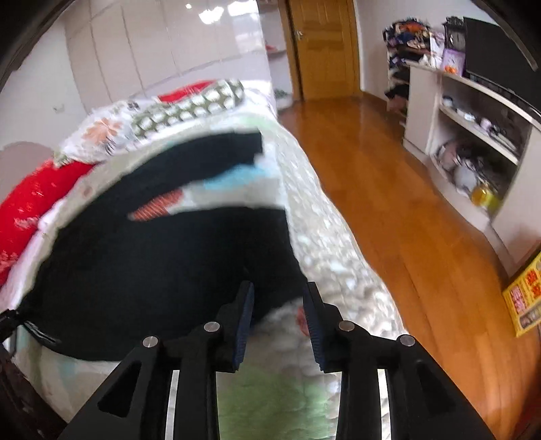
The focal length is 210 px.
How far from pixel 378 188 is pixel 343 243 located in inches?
37.56

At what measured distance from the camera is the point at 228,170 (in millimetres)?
303

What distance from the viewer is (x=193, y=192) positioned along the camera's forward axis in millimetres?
280

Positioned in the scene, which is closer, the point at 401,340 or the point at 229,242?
the point at 401,340

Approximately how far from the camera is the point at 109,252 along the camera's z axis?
0.21 m

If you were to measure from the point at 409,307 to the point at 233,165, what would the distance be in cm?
71.0

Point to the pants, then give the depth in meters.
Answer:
(152, 268), 0.186 meters

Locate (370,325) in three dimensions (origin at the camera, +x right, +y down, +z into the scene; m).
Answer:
(0.083, 0.086, 0.143)

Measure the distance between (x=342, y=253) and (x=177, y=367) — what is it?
0.641 feet

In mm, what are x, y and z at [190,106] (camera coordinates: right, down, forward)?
(-262, -374, 573)

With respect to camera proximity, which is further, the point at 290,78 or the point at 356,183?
the point at 290,78

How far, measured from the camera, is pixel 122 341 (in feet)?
0.43

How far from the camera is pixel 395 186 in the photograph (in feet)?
3.29

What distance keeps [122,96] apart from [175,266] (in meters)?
2.49

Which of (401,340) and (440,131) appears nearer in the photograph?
(401,340)

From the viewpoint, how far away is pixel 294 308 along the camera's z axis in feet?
0.50

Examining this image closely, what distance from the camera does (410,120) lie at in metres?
1.07

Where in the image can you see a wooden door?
(321,47)

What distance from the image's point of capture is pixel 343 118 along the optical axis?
181.4cm
